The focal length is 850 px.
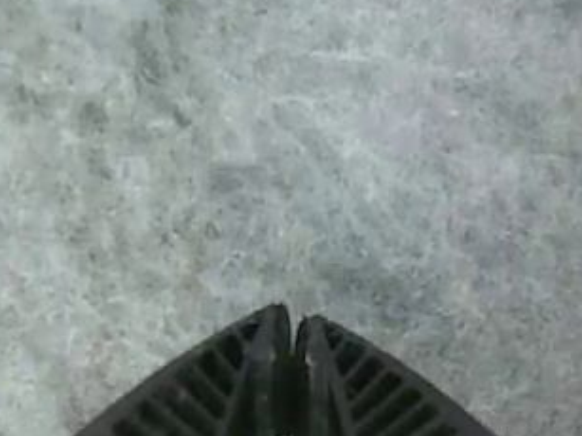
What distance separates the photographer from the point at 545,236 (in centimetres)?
15.0

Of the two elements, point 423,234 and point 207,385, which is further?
point 423,234

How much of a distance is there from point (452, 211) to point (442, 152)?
10 millimetres

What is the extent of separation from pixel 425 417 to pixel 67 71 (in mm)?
80

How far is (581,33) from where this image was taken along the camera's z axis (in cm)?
15.3

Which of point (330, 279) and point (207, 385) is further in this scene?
point (330, 279)

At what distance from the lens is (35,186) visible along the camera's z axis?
140 mm

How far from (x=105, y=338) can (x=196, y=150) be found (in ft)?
0.110

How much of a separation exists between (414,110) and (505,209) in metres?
0.024

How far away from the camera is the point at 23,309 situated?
139 millimetres

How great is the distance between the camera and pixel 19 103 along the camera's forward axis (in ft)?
0.461

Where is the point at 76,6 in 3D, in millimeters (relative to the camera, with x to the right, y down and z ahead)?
(-35, -34, 142)

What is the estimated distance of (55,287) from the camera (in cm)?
14.0

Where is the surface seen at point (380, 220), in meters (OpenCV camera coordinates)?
(0.015, 0.000, 0.147)

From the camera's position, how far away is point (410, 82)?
0.148 meters

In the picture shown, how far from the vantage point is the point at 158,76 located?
143mm

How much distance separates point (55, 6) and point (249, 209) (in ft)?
0.148

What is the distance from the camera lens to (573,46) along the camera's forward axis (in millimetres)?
152

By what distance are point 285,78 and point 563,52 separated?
0.052 metres

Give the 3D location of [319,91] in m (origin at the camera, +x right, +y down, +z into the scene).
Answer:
(0.005, -0.022, 0.146)
